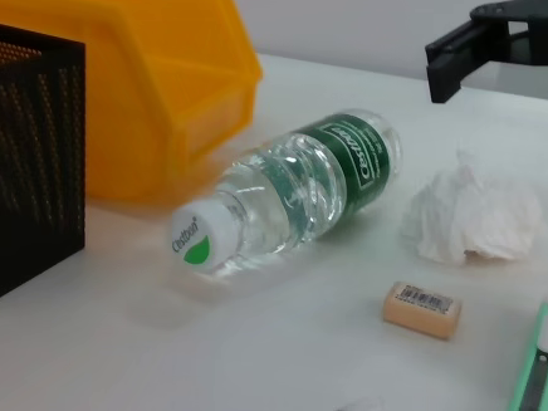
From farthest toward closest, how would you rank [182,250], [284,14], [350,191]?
[284,14] > [350,191] > [182,250]

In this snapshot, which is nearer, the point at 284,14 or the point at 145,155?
the point at 145,155

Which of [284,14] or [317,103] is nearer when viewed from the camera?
[317,103]

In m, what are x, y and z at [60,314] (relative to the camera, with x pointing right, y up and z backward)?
(-0.096, -0.049, -0.343)

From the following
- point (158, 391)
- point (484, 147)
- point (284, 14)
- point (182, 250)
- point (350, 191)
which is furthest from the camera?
point (284, 14)

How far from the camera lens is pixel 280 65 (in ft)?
2.624

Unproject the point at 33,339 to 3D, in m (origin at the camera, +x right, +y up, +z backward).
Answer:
(-0.102, -0.057, -0.324)

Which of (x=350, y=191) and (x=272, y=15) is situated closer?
(x=350, y=191)

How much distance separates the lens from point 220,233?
34.8 centimetres

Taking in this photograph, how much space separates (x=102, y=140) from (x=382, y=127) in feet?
0.541

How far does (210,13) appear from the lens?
51.1cm

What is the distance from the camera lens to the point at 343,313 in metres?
0.369

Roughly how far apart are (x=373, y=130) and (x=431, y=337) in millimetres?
139

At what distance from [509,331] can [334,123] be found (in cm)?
14.7

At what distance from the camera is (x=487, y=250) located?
419 millimetres

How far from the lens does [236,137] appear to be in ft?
1.904

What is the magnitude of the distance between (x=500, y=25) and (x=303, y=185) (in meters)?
0.122

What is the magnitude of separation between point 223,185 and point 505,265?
0.551 feet

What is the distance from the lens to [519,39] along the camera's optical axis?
1.217 feet

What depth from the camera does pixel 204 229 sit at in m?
0.346

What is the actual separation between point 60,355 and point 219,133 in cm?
19.8

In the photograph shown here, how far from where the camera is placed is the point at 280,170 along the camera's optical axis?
15.13 inches

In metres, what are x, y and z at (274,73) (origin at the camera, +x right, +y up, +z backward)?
(0.001, 0.134, -0.771)
